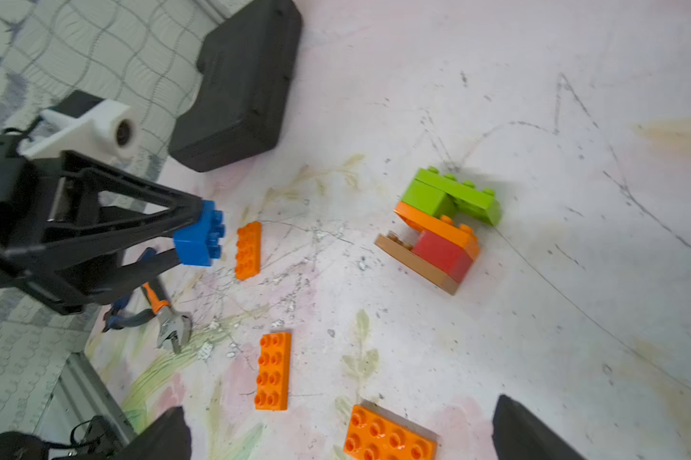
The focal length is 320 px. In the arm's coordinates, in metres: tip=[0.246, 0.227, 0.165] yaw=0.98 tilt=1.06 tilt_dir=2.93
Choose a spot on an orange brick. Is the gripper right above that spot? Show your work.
Orange brick: pixel (391, 450)
Spot straight below the gripper: (470, 422)
Offset right in the image ≈ -0.054 m
Offset up in the image ≈ -0.017 m
Image right, in the arm's axes = (cos(yaw), sin(yaw)) = (cos(0.98), sin(0.98)) = (0.557, 0.830)
Image up, in the arm's axes = (-sin(yaw), cos(yaw)) = (-0.830, 0.557)
Move = offset right · image right + offset up · image up = -0.054 · (0.557, 0.830) + (-0.017) · (-0.830, 0.557) = (-0.016, -0.054) m
Goal = tip + move = (0.246, 0.227) + (-0.016, -0.054) = (0.230, 0.173) m
Length of the move = √((-0.016)² + (-0.054)²) = 0.056 m
Lined up (within 0.02 m)? 0.056 ≥ 0.02, so no
